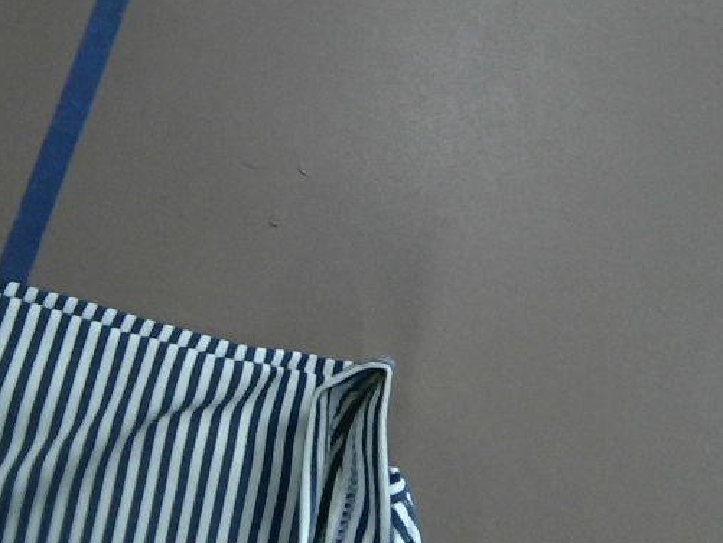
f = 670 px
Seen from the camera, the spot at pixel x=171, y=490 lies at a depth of 210 mm.
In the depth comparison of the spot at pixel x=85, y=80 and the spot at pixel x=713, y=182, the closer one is the spot at pixel x=85, y=80.
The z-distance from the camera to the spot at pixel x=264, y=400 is 217 mm.
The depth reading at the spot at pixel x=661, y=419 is 267 mm.
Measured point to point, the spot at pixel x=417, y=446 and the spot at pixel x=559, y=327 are 72 mm apart.
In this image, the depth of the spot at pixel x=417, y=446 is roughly 239 mm.
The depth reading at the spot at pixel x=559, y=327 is 259 mm.
